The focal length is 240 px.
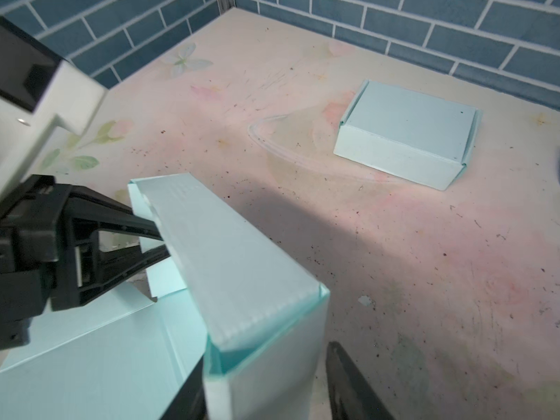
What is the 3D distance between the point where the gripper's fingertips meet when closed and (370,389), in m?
0.04

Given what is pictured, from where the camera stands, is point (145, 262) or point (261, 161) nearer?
point (145, 262)

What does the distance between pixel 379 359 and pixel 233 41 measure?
0.60 meters

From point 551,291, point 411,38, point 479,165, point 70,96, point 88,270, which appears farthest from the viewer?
point 411,38

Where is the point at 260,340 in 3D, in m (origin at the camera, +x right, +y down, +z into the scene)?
(-0.006, 0.034, 0.065)

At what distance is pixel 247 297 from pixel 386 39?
1.907 feet

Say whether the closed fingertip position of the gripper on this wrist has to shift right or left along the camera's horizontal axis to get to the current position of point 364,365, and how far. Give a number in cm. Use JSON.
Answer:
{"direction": "right", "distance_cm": 8.4}

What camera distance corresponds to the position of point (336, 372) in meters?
0.08

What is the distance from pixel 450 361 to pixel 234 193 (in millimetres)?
290

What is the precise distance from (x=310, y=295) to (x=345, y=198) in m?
0.26

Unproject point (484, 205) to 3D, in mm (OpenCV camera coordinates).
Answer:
(251, -5, 302)

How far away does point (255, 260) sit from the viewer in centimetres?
8.8

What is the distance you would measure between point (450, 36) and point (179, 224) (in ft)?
1.78

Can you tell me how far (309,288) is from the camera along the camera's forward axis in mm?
77

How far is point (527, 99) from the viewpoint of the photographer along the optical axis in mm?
419

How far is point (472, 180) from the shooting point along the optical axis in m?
0.32

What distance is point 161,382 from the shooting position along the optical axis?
177mm

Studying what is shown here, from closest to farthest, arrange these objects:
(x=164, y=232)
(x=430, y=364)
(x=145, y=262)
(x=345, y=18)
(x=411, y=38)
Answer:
(x=164, y=232) → (x=145, y=262) → (x=430, y=364) → (x=411, y=38) → (x=345, y=18)

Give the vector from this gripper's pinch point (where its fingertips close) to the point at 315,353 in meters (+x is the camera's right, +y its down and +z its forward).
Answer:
(0.017, -0.006, -0.008)

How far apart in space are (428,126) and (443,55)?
0.780ft

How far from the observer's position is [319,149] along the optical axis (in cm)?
36.0

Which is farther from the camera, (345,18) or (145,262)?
(345,18)

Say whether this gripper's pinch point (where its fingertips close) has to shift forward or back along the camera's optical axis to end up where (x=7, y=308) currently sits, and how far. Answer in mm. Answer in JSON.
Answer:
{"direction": "forward", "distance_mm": 18}

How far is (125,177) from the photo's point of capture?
352 millimetres

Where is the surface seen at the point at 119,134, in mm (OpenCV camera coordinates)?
(-275, -120, 400)

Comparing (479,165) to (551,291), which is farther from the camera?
(479,165)

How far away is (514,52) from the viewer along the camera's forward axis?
39.2cm
